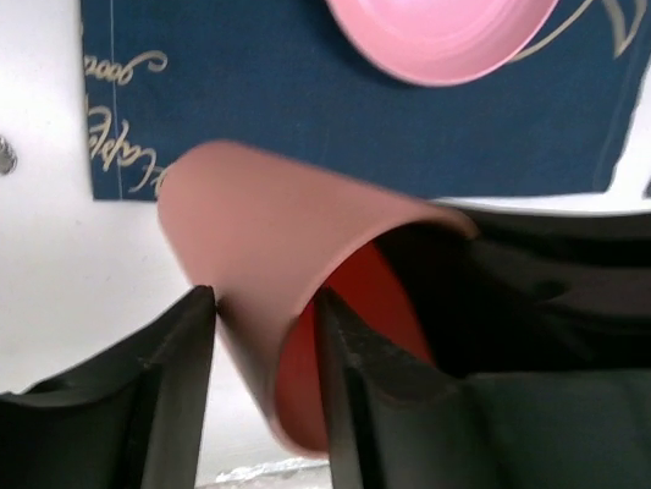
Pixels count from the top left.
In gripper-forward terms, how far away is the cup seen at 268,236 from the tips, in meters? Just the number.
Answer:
0.010
